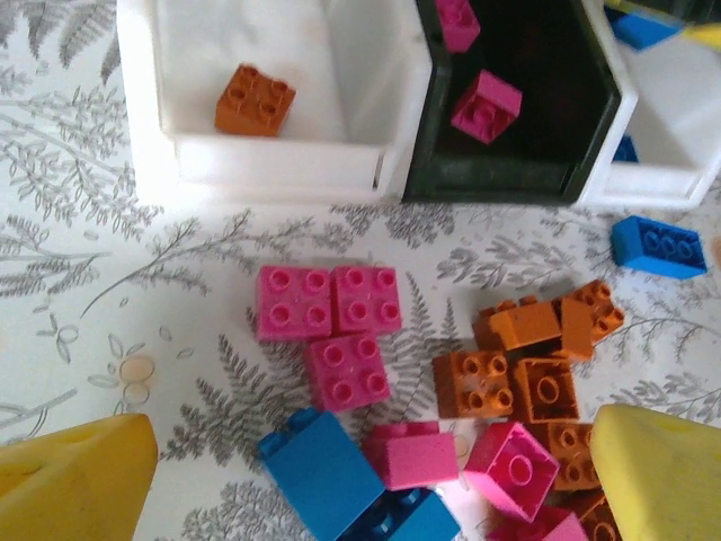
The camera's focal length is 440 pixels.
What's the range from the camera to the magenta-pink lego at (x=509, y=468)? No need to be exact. ~8 inches
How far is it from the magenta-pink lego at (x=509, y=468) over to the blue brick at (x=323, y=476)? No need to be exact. ~4 inches
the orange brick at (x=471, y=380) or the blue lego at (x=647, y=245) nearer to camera the orange brick
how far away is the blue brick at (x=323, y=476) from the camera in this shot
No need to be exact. ~6 inches
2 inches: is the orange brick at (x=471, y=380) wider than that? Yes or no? no
